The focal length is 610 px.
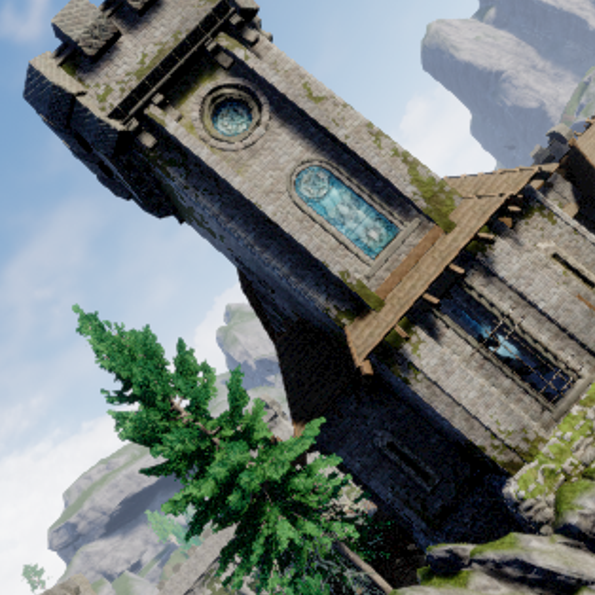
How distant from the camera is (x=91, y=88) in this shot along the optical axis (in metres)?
20.7

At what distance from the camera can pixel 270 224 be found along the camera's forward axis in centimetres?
1993

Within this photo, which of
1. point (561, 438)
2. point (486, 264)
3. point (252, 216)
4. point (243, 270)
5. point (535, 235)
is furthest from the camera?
point (243, 270)

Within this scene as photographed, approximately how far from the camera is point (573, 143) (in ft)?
137

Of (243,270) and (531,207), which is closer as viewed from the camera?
(531,207)

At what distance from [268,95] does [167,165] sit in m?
4.06

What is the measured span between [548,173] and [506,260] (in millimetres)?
5330

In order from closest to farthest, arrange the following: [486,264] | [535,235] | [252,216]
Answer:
[486,264], [252,216], [535,235]

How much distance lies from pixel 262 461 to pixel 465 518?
7.60m

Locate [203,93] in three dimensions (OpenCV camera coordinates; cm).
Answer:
(-307, -665, 2084)

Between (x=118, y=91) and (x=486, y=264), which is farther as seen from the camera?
(x=118, y=91)

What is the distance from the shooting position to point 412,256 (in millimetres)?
19112

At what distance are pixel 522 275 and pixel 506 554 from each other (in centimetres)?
823

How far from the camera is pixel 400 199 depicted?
64.6 ft

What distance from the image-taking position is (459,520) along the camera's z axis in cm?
1961

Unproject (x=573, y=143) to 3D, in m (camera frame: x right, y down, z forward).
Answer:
(18.64, -10.25, 41.61)

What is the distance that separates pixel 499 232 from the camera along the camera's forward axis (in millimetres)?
19223

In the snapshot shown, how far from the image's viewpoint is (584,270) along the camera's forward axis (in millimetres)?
21695

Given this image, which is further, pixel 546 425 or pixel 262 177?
pixel 262 177

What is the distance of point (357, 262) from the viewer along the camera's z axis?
19.3 metres

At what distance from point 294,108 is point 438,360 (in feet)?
31.0

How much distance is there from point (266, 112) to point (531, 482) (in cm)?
1414

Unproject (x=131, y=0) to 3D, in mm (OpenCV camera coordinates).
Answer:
(-5372, -9573, 20894)
